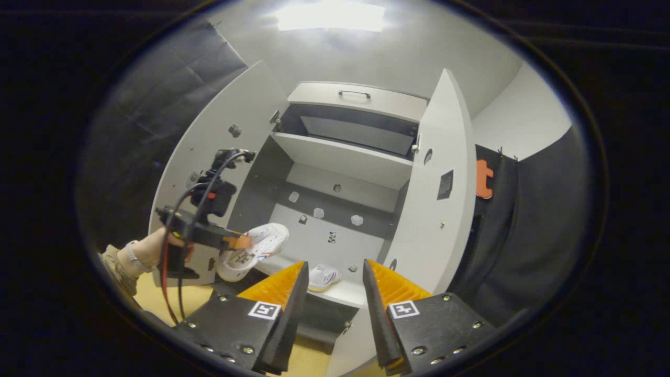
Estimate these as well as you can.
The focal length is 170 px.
| depth order point x=303, y=159 vs point x=281, y=115 - farther | point x=303, y=159 |
| depth order point x=374, y=258 vs the handle at pixel x=355, y=92 - farther | point x=374, y=258 |
| deeper of point x=407, y=116 and point x=235, y=106 | point x=407, y=116 |
| measured depth of point x=339, y=129 | 65.5 cm |
| point x=257, y=125 depth (from camera) | 43.9 cm |
| distance from point x=235, y=106 to the handle at pixel x=355, y=92 | 38.2 cm |
